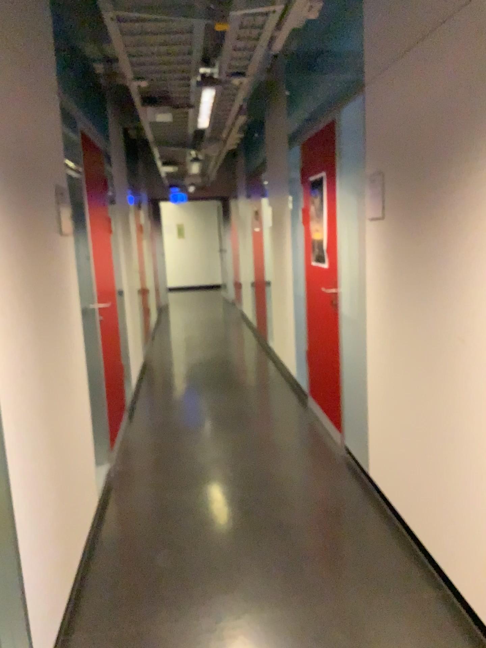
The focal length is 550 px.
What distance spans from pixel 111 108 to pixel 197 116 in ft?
3.57

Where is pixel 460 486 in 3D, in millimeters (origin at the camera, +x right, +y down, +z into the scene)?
(796, 615, 1988)

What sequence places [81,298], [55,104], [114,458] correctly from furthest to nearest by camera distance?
[114,458], [81,298], [55,104]

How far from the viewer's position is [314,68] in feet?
14.4

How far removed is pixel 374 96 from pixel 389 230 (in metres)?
0.66

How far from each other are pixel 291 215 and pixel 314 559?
122 inches

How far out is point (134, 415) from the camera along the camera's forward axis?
4441 mm

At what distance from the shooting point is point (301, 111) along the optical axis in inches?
181

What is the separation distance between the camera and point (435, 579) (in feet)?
7.46

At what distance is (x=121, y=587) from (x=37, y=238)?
1486 millimetres

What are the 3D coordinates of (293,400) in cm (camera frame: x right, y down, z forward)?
(46, 73, 481)

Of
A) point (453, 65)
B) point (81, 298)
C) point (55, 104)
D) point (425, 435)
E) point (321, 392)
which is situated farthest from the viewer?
point (321, 392)

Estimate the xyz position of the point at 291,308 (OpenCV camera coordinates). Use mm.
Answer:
(437, -72, 4859)

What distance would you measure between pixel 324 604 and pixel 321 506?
79 cm

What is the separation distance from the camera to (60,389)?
2.22m

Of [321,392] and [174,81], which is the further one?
[321,392]

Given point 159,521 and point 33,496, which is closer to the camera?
point 33,496

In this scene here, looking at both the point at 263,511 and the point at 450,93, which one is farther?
the point at 263,511

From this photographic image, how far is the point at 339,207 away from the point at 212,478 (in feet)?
6.04

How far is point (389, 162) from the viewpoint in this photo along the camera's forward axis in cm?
249

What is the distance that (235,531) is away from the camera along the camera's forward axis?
8.83 feet

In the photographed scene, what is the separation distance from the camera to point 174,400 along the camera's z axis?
4840mm

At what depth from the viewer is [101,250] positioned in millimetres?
3578
